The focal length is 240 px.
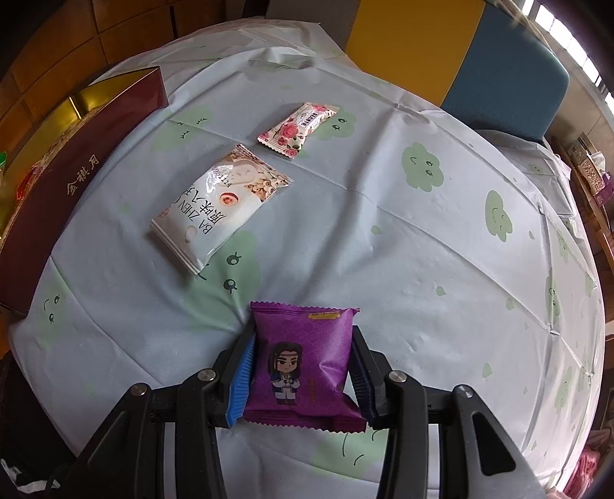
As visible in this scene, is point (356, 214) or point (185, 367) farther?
point (356, 214)

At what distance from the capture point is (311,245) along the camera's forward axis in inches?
5.48

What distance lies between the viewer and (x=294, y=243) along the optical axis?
138 mm

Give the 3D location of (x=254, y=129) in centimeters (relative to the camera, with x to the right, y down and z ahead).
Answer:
(-3.9, -11.7, 17.0)

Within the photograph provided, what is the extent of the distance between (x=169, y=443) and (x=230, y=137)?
0.217 meters

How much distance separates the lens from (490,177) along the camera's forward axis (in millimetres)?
192

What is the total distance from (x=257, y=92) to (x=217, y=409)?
0.264 metres

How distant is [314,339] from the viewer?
99 millimetres

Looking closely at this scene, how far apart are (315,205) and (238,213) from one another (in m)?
0.050

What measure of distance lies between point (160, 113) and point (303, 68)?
0.176 m

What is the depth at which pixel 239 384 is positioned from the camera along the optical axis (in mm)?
82

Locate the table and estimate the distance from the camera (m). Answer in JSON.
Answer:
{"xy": [383, 250], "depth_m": 0.143}

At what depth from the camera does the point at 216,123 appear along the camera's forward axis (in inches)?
6.67

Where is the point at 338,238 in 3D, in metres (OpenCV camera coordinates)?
(0.023, -0.018, 0.143)

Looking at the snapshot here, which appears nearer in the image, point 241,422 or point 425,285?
point 241,422

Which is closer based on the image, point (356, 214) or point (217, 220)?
point (217, 220)

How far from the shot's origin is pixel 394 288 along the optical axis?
13.5 centimetres

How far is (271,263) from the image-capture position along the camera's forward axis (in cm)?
13.2
